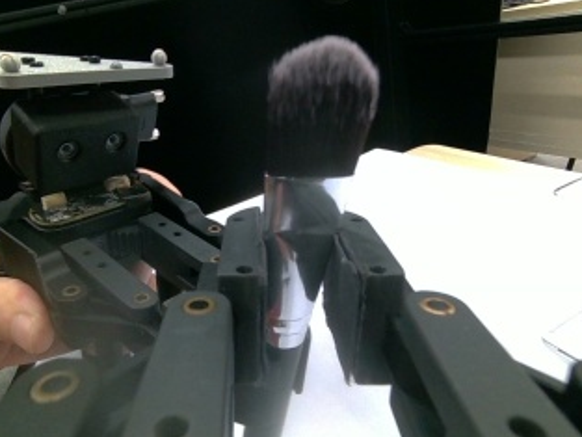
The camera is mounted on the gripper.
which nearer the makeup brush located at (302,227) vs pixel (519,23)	the makeup brush located at (302,227)
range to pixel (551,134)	151.4 cm
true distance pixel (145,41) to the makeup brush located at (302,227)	117.7 cm
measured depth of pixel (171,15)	109.7 cm
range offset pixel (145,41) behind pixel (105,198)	91.5 cm
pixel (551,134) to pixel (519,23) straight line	57.4 cm
